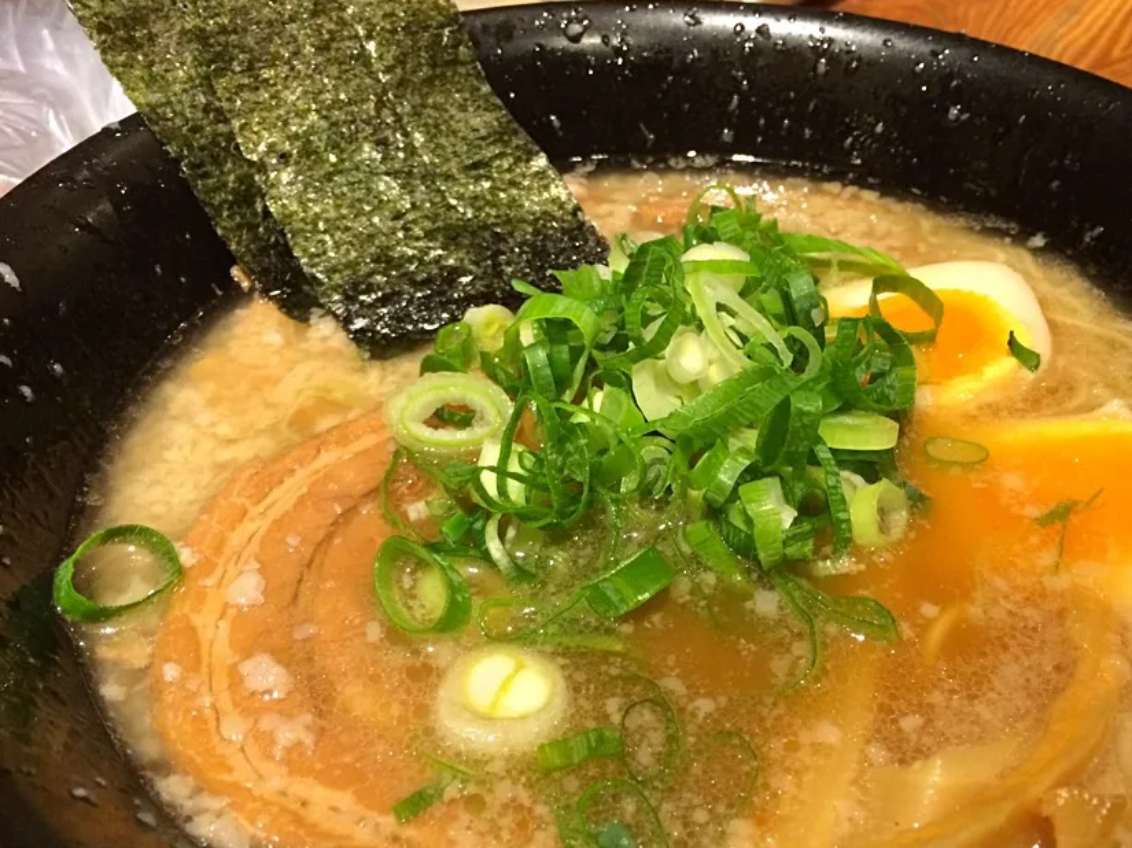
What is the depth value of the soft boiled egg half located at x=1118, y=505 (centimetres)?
Roughly 21.8 cm from the viewpoint.
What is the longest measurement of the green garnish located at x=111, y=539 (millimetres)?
It comes to about 18 mm.
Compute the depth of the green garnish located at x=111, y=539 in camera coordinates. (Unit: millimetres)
About 214 mm from the camera.
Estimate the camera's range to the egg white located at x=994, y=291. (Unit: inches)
I'd estimate 9.7 in.
